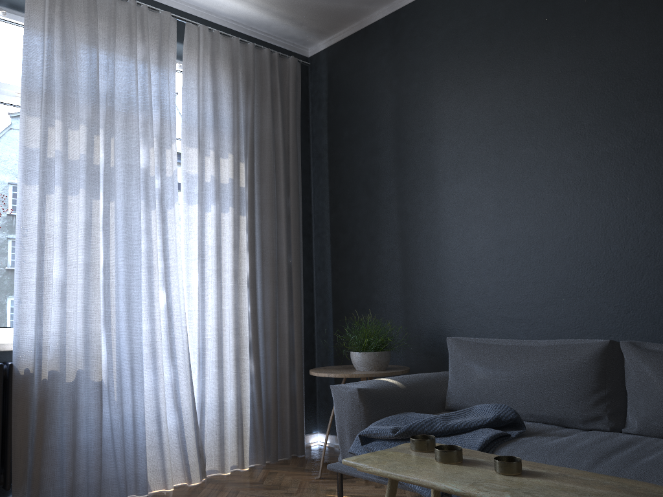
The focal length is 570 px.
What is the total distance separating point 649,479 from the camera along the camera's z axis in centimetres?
180

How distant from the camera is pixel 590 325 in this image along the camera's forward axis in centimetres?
279

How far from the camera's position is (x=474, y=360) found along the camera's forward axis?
9.29 ft

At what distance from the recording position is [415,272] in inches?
142

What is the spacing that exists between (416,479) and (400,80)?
297cm

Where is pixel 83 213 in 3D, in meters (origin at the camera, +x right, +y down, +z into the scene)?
(-1.31, -0.23, 3.05)

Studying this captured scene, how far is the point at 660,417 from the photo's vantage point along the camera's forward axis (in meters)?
2.19

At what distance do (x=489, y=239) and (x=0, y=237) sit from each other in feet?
8.82

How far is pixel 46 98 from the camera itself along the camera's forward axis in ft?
9.61

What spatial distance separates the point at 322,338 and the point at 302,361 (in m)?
0.37

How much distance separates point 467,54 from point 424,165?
694 mm

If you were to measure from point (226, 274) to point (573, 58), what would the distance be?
2.28m

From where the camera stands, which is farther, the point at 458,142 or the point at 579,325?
the point at 458,142

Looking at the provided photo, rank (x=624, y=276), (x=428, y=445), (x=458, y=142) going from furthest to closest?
(x=458, y=142)
(x=624, y=276)
(x=428, y=445)

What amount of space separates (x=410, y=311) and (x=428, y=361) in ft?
1.08

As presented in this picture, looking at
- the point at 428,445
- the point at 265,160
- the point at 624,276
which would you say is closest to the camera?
the point at 428,445

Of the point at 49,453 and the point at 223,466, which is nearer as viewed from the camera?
the point at 49,453

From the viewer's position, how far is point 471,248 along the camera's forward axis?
3.31 metres

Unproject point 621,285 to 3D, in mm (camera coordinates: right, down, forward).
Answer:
(1362, 129, 2693)

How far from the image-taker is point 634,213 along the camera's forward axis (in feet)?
8.76

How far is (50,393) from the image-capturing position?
9.37ft

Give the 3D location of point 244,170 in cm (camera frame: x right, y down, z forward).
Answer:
(-57, -57, 373)
